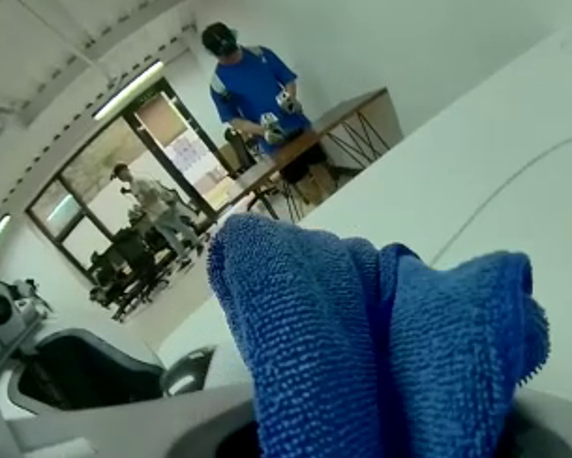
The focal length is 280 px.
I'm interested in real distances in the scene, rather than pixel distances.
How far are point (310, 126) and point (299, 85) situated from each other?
2.360 feet

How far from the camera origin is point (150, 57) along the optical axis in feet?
12.73

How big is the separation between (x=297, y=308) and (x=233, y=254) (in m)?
0.03

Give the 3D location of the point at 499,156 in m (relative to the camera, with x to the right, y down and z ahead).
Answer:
(0.226, -0.083, 0.243)

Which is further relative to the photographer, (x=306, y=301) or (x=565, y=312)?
(x=565, y=312)

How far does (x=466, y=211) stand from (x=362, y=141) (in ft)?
5.48

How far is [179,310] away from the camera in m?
2.90

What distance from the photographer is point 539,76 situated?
1.041ft

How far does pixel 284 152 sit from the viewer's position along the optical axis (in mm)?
1479

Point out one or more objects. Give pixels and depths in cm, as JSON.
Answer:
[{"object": "blue cloth", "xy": [366, 361], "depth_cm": 6.0}, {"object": "blue shirt", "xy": [255, 87], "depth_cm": 159.6}]

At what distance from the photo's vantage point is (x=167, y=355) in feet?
1.38

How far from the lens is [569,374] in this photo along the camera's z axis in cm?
8.1

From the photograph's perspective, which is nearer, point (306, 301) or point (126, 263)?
point (306, 301)

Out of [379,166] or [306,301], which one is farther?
[379,166]

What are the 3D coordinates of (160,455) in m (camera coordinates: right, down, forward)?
(-0.032, 0.050, 0.056)

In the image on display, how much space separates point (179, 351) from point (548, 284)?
1.460ft

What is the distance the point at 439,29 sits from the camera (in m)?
0.78

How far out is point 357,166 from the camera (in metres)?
2.23
